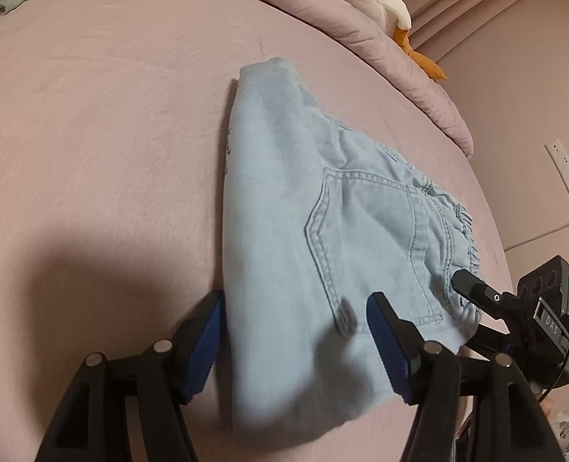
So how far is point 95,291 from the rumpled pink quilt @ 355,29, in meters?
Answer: 0.55m
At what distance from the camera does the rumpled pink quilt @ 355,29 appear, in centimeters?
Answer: 37cm
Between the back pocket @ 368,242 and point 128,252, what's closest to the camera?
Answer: Point 128,252
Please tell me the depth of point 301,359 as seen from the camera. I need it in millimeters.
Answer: 95mm
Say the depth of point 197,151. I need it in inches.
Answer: 5in
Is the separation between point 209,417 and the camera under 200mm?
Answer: Yes
